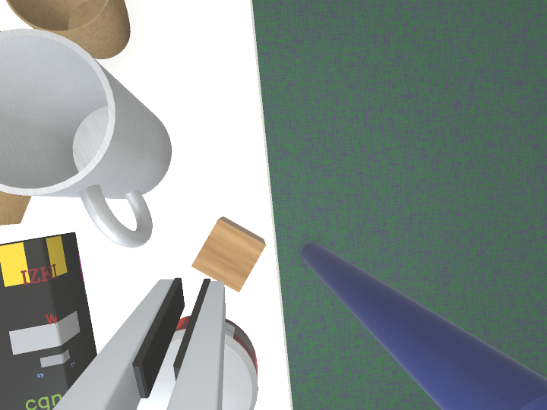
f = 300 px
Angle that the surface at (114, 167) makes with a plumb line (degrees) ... 0°
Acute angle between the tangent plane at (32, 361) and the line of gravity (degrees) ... 90°
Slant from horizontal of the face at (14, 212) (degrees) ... 90°
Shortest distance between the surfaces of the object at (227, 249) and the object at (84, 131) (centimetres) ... 3.2 centimeters
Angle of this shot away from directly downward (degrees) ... 4°
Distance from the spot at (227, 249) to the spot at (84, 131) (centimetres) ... 14.1 centimeters
